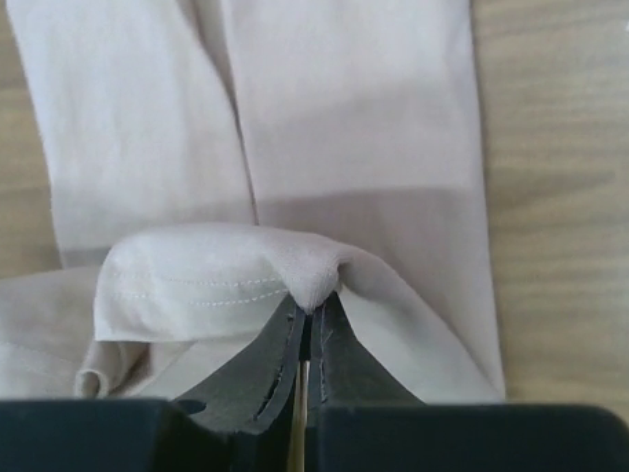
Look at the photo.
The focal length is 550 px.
farther from camera: pixel <306, 346> than pixel <97, 324>? -> no
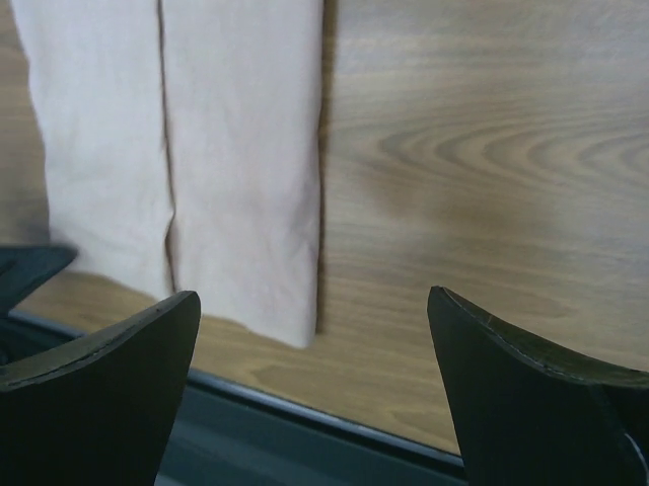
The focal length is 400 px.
farther from camera: pixel <27, 392> than pixel <553, 249>? -> no
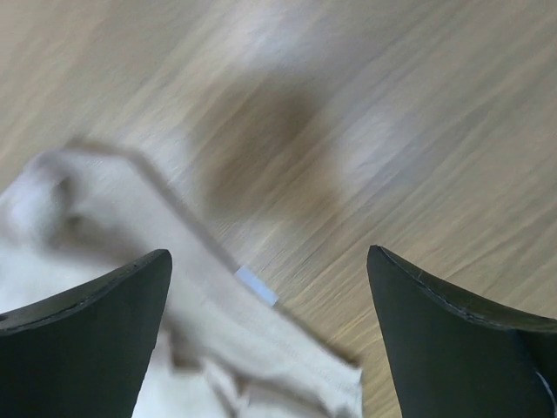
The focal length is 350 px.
farther from camera: pixel <72, 390> than pixel <42, 206>? -> no
